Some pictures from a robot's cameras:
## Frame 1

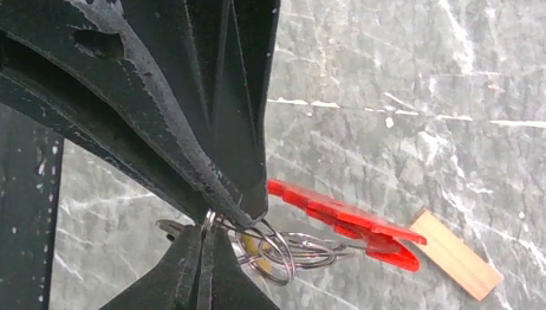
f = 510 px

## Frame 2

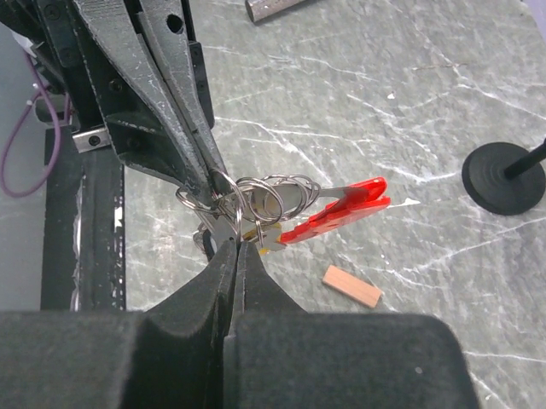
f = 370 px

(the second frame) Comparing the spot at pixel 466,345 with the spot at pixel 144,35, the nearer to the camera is the spot at pixel 144,35.
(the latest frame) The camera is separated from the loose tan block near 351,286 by 19.5in.
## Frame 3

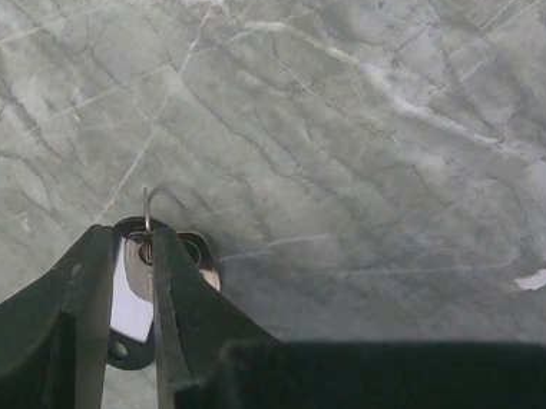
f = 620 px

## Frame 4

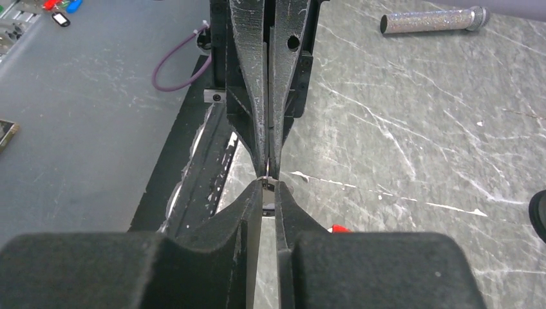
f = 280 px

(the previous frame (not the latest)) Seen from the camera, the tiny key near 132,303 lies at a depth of 6.5in.
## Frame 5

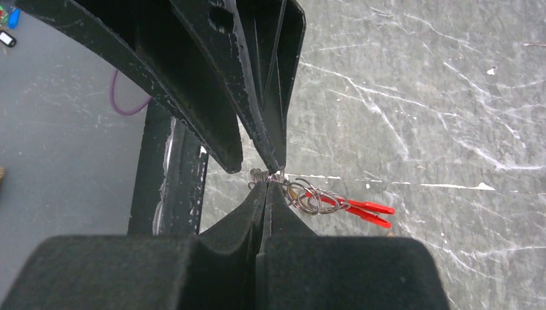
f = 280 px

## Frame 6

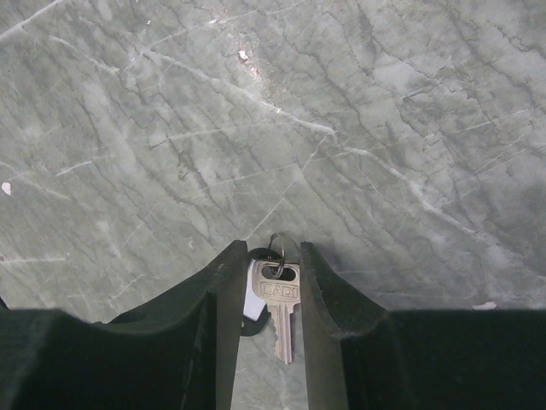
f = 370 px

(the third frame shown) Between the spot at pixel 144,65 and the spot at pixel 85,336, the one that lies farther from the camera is the spot at pixel 144,65.
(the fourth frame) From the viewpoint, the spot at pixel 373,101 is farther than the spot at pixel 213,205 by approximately 3.7in.
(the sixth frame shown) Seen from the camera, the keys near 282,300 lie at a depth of 6.4in.
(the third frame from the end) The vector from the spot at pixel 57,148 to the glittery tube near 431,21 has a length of 30.2in.
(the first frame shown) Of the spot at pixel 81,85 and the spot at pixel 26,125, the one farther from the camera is the spot at pixel 26,125.
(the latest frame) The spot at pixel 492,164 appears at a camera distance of 4.6in.
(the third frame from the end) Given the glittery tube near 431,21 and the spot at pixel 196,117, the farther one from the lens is the glittery tube near 431,21.
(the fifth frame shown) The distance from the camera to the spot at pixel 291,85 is 5.7in.
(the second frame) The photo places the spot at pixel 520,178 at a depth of 21.1in.
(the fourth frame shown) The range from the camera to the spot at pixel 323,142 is 19.7in.
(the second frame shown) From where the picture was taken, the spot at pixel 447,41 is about 24.9in away.
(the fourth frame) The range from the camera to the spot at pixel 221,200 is 17.7in.
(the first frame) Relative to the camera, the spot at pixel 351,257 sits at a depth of 15.9in.
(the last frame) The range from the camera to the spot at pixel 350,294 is 3.5in.
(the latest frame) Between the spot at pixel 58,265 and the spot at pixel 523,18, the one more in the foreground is the spot at pixel 523,18.
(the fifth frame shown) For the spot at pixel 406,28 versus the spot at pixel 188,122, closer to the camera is the spot at pixel 188,122.
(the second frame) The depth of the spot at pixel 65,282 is 19.9in.
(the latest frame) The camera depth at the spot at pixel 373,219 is 5.5in.
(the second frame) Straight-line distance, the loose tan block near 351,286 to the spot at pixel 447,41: 17.6in.
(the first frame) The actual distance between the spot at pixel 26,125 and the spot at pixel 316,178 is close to 9.3in.
